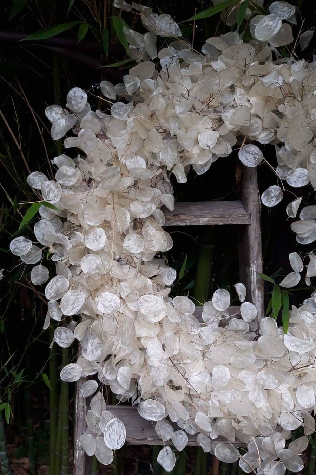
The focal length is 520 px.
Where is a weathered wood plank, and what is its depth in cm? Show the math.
Position in the image: (251, 242)
Edges: (248, 168), (258, 319)
Size in pixels = √((258 - 248)² + (319 - 168)²) = 151 px
True size ≈ 31.0 cm
Depth = focal length × true size / size in pixels = 520 × 31.0 / 151 = 106.8 cm
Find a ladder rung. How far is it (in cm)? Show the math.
Position in the image: (147, 429)
Edges: (107, 410), (244, 446)
Size in pixels = √((244 - 107)² + (446 - 410)²) = 142 px
True size ≈ 29.7 cm
Depth = focal length × true size / size in pixels = 520 × 29.7 / 142 = 108.8 cm
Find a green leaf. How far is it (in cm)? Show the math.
Position in the image: (51, 31)
Edges: (21, 40), (80, 21)
Size in pixels = √((80 - 21)² + (40 - 21)²) = 62 px
True size ≈ 11.7 cm
Depth = focal length × true size / size in pixels = 520 × 11.7 / 62 = 98.1 cm
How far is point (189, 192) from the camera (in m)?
1.280
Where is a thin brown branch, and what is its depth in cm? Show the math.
Position in the image: (37, 126)
Edges: (15, 77), (52, 177)
Size in pixels = √((52 - 15)² + (177 - 77)²) = 107 px
True size ≈ 23.6 cm
Depth = focal length × true size / size in pixels = 520 × 23.6 / 107 = 114.7 cm
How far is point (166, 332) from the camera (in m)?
1.012
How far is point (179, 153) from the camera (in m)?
1.017
